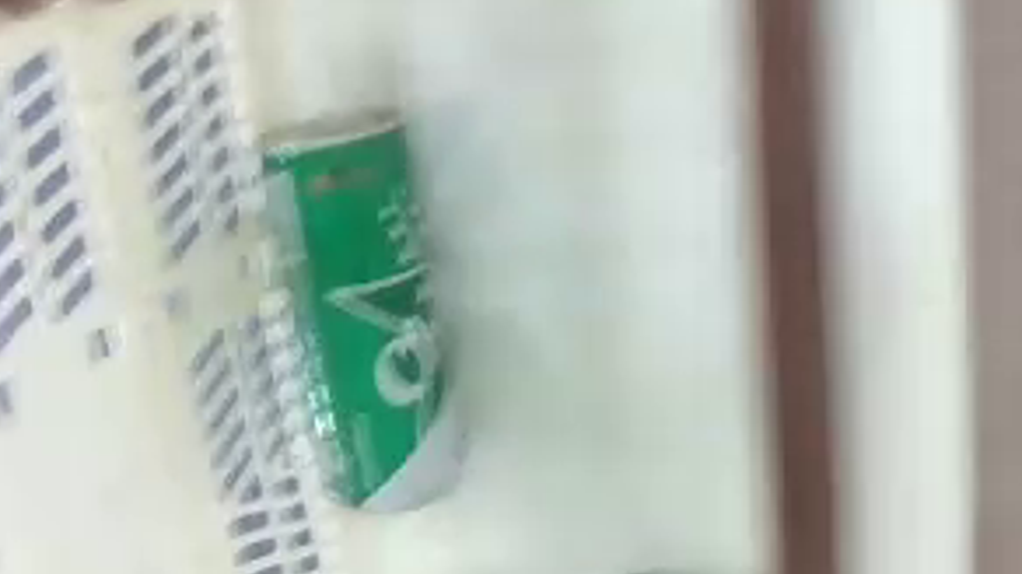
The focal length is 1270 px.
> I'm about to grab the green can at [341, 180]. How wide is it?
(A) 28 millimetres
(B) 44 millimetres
(B) 44 millimetres
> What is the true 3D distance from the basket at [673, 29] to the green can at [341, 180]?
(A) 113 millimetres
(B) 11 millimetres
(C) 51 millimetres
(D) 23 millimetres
(A) 113 millimetres
